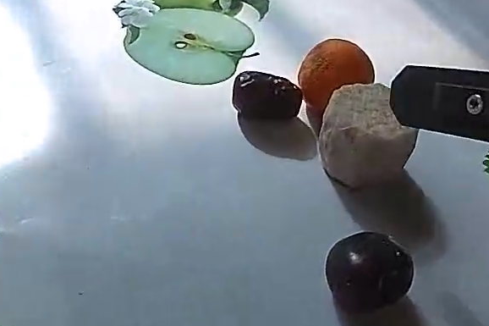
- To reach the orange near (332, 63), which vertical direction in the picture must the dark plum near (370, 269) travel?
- up
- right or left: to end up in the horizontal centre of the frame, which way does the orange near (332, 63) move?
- left
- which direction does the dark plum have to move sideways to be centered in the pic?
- left
